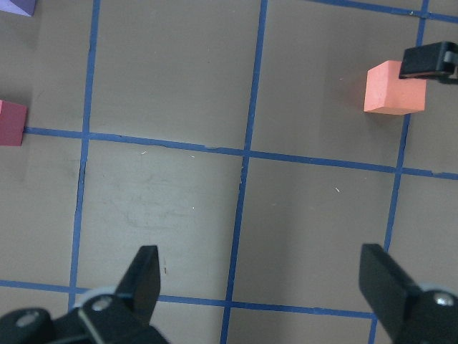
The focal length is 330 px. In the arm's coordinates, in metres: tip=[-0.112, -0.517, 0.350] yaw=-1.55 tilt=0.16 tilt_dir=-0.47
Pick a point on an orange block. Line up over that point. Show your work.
Orange block: pixel (391, 94)
Spot straight below the gripper: (230, 182)
Error right in the picture ≈ 0.217 m
Error up in the picture ≈ 0.119 m
Picture right, in the arm's axes = (cos(yaw), sin(yaw)) = (cos(-1.55), sin(-1.55)) = (0.021, -1.000)
Picture up, in the arm's axes = (-sin(yaw), cos(yaw)) = (1.000, 0.021)
Move = error right × picture right + error up × picture up = 0.217 × (0.021, -1.000) + 0.119 × (1.000, 0.021) = (0.124, -0.215) m
Target = tip + move = (-0.112, -0.517) + (0.124, -0.215) = (0.012, -0.732) m
Distance to move = √(0.124² + (-0.215)²) = 0.248 m
Lined up before the move (within 0.02 m)? 0.248 ≥ 0.02, so no
